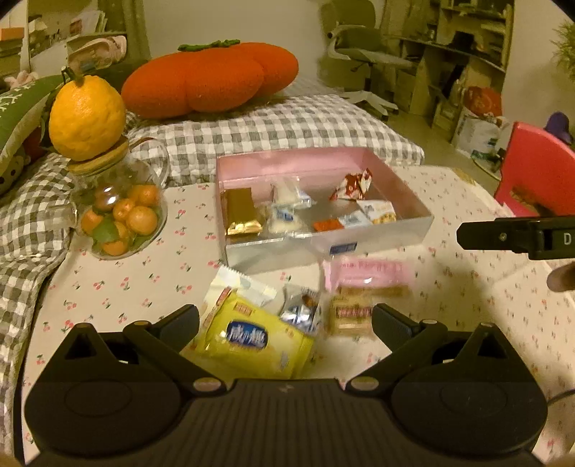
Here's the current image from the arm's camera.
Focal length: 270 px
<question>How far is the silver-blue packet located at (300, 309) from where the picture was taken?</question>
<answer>9.0in.</answer>
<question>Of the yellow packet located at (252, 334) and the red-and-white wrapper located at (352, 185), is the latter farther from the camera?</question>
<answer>Yep.</answer>
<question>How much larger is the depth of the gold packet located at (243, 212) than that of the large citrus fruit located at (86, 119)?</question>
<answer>5.9in.</answer>
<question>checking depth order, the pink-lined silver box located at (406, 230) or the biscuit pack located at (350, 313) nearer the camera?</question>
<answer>The biscuit pack.</answer>
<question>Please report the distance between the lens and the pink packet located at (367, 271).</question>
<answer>9.9in.</answer>
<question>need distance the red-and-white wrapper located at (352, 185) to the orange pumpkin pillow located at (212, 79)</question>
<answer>10.6in.</answer>
